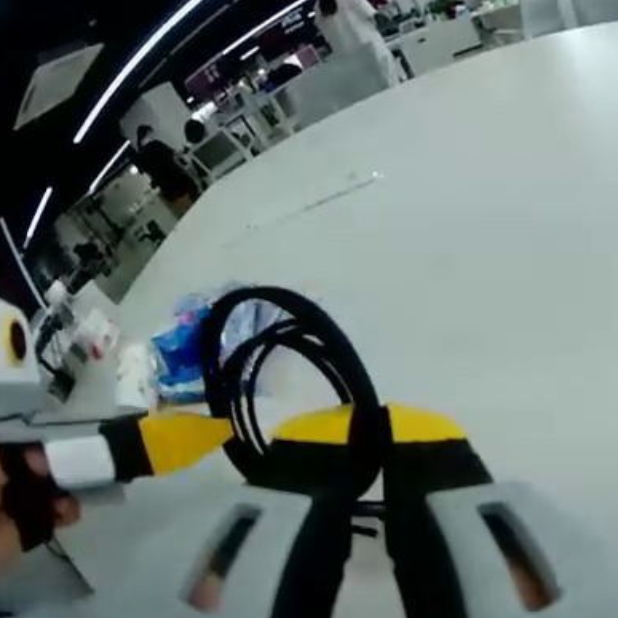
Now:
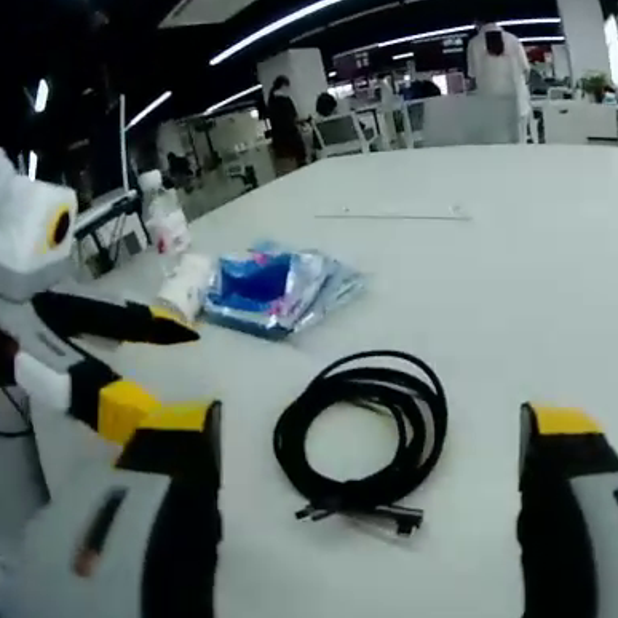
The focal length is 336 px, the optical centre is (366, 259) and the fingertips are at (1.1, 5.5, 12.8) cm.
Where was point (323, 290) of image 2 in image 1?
[258, 322]
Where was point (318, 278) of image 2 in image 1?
[248, 312]
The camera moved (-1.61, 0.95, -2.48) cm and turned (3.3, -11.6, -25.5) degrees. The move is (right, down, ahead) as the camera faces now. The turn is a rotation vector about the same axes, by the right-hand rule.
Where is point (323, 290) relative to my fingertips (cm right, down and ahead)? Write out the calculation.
Match in image 1: (258, 322)
Lens distortion: too large to triangulate
Depth by eye ~ 33.1 cm
Right of the camera = (x - centre x) * depth / focal length = (323 - 366) * 33.1 / 336 = -4.2 cm
Down from the camera = (y - centre y) * depth / focal length = (290 - 259) * 33.1 / 336 = 3.1 cm
From the fingertips = (right, down, depth) - fingertips = (-4.2, 3.1, 33.1) - (1.1, 5.5, 12.8) = (-5.3, -2.4, 20.3) cm
If I closed now, would that point be between the fingertips? no
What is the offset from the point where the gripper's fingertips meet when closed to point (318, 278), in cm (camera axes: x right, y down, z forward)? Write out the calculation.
Match in image 1: (248, 312)
Lens distortion: too large to triangulate
Depth by eye ~ 33.0 cm
Right of the camera = (x - centre x) * depth / focal length = (318 - 366) * 33.0 / 336 = -4.7 cm
Down from the camera = (y - centre y) * depth / focal length = (278 - 259) * 33.0 / 336 = 1.9 cm
From the fingertips = (right, down, depth) - fingertips = (-4.7, 1.9, 33.0) - (1.1, 5.5, 12.8) = (-5.8, -3.6, 20.2) cm
If I closed now, would that point be between the fingertips? no
